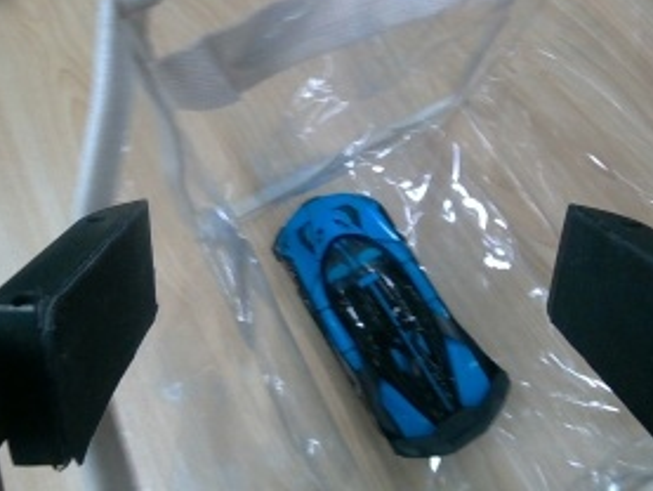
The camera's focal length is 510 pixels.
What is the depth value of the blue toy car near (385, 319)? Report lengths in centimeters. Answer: I'd say 26.9 cm.
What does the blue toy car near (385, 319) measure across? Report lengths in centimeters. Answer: Something like 6.2 cm.
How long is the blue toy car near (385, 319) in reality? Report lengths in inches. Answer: That's around 5.9 in.
